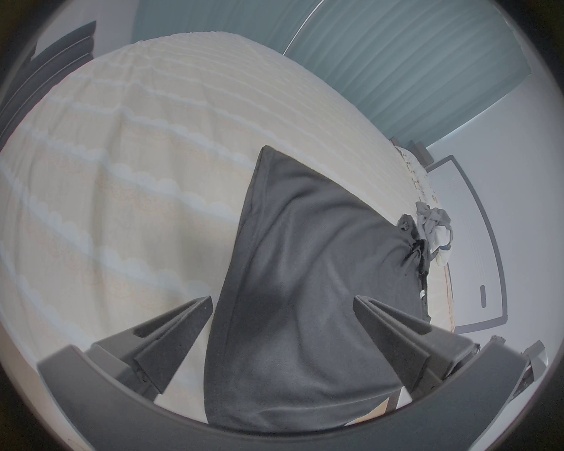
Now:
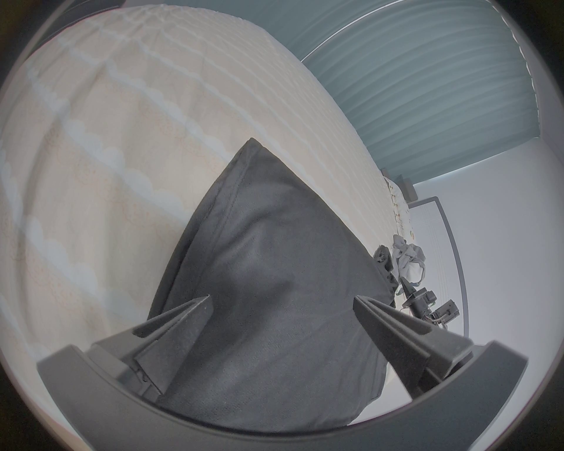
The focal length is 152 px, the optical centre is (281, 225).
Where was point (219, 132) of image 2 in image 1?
[240, 147]
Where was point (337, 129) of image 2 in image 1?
[336, 112]
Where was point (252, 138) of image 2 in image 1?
[266, 145]
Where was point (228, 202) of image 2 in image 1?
[264, 201]
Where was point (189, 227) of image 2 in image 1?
[240, 225]
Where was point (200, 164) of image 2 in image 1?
[235, 177]
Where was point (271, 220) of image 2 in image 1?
[299, 208]
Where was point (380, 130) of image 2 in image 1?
[380, 100]
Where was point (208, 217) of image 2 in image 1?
[253, 215]
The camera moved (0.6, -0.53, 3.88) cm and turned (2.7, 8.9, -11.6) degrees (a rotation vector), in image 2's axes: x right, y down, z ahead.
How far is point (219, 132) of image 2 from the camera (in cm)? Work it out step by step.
In image 1: (240, 147)
Lens distortion: too large to triangulate
Estimated depth: about 14.3 cm
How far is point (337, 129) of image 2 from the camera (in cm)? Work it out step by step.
In image 1: (336, 112)
Lens distortion: too large to triangulate
Estimated depth: about 48.9 cm
